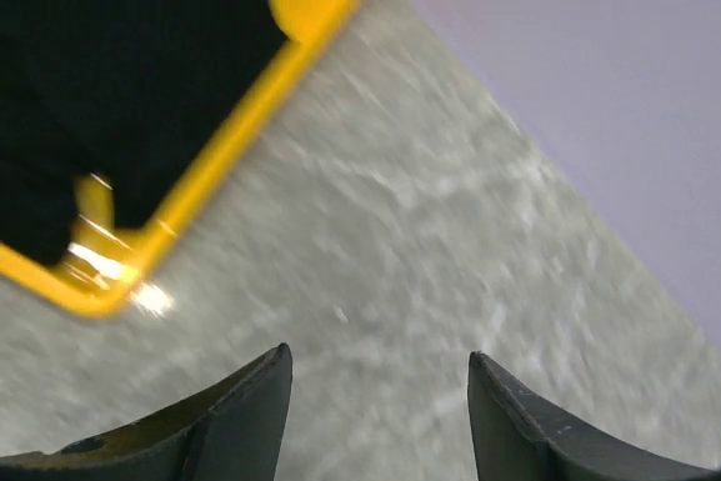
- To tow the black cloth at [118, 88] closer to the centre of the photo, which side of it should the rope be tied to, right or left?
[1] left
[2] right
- [2]
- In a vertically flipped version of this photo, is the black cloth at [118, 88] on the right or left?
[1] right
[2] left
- [2]
